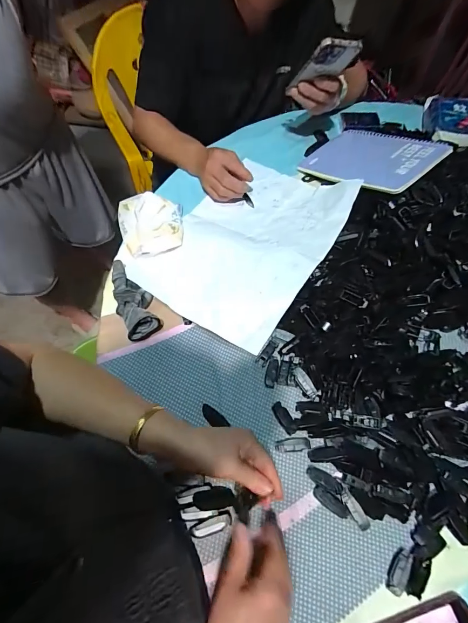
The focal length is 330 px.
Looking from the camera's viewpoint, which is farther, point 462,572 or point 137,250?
point 137,250

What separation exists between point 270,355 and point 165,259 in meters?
0.273

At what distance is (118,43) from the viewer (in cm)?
126.8

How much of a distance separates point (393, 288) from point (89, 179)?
0.865 metres

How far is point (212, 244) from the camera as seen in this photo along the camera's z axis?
63.0 cm

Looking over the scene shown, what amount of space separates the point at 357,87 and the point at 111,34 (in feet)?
3.219

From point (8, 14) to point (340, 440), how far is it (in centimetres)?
95.1

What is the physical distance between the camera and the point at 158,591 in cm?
28.8

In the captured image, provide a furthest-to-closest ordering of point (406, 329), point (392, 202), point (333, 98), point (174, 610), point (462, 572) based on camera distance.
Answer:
1. point (333, 98)
2. point (392, 202)
3. point (406, 329)
4. point (462, 572)
5. point (174, 610)

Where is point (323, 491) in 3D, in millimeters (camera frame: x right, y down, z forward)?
(121, 243, 444)

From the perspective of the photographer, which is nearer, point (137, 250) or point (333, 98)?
point (137, 250)

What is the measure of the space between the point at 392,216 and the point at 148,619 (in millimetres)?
625

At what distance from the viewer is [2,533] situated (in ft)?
0.627

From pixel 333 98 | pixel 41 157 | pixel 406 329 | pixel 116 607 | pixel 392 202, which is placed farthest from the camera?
pixel 41 157

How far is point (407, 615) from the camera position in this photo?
1.259 feet

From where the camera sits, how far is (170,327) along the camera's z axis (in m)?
0.567

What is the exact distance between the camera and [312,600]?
0.399 meters

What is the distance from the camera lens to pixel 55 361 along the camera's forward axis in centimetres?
36.3

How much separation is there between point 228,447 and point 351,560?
0.772 feet

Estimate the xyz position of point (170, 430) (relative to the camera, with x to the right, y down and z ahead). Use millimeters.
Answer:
(-68, 127, 351)

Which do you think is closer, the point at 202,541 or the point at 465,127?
the point at 202,541

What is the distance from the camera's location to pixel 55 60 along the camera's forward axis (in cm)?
208.6

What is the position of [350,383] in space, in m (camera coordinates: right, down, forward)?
(0.171, 0.106, 0.484)
